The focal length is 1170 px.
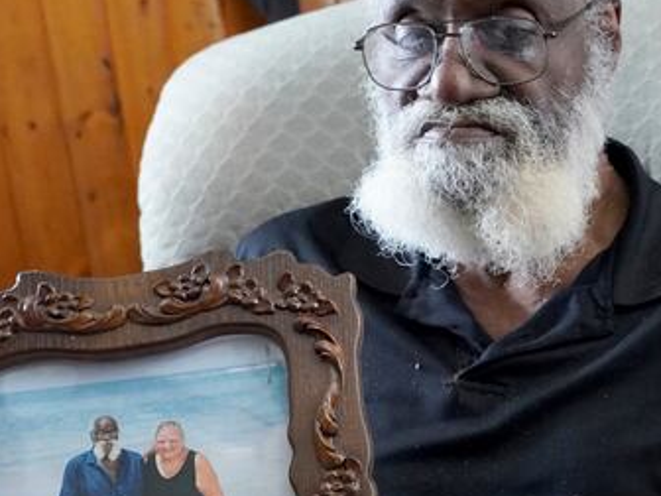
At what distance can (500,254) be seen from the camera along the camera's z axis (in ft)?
3.64

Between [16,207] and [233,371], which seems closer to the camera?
[233,371]

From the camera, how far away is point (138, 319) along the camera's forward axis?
81 centimetres

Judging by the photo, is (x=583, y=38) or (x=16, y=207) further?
(x=16, y=207)

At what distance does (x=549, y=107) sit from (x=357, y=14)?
0.38 metres

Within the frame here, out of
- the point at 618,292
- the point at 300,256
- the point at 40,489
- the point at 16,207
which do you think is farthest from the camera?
the point at 16,207

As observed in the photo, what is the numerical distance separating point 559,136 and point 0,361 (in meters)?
0.57

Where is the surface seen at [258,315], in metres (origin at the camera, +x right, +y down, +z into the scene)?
(-0.05, 0.05, 0.81)

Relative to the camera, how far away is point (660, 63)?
1313 millimetres

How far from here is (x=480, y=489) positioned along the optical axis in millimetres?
978

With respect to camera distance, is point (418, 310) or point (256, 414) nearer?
point (256, 414)

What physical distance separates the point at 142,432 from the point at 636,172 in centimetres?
60

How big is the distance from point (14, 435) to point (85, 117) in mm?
1561

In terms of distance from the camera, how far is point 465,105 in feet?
3.60

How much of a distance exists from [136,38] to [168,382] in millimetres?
1607

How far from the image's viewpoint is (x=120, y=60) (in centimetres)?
230

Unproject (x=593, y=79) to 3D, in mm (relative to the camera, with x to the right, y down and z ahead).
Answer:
(265, -169, 1173)

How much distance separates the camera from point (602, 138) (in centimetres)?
117

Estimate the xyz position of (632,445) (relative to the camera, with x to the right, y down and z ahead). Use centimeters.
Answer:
(25, 17, 95)

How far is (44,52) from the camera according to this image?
2258 mm

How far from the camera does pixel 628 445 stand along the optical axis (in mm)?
950

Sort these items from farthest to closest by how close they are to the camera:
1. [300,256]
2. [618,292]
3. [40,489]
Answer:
[300,256], [618,292], [40,489]

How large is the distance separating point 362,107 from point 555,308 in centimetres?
44
